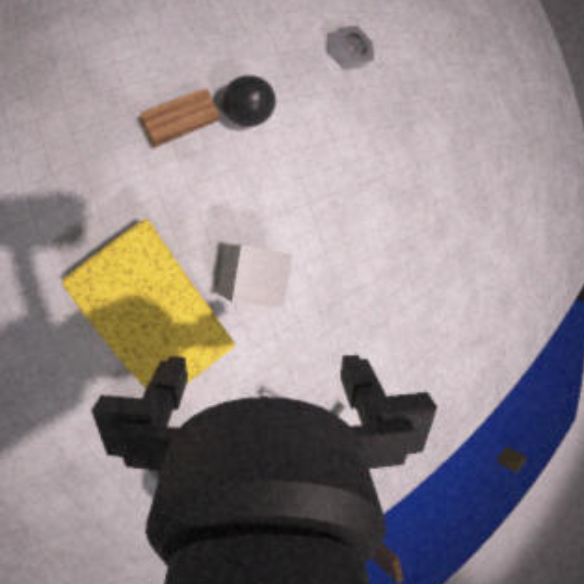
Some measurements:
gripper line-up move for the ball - 1 centimeter to the left, 13 centimeters up
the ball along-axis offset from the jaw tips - 12 centimeters
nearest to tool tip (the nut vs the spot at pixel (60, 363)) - the spot at pixel (60, 363)
